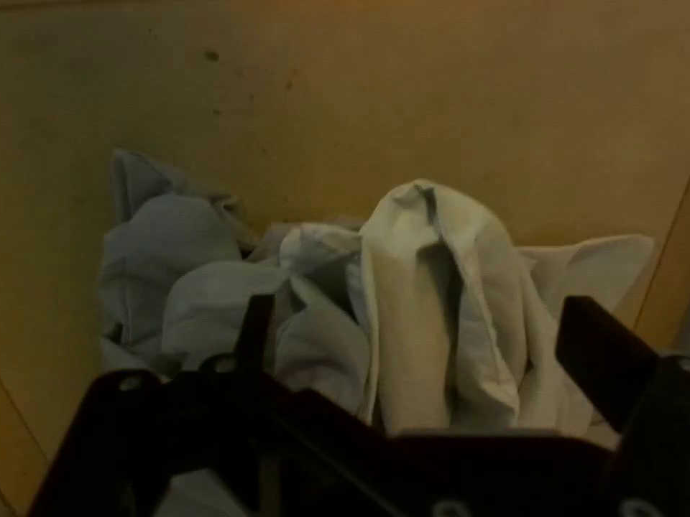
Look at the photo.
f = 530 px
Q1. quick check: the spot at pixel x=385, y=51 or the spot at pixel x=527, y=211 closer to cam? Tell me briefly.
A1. the spot at pixel x=385, y=51

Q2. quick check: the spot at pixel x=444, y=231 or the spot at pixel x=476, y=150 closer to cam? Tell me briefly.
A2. the spot at pixel x=444, y=231

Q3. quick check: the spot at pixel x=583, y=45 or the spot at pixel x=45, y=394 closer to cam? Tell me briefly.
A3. the spot at pixel x=583, y=45

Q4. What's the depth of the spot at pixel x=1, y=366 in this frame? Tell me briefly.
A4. Roughly 365 mm from the viewpoint.

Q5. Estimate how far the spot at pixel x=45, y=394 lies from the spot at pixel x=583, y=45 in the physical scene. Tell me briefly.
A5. ~438 mm

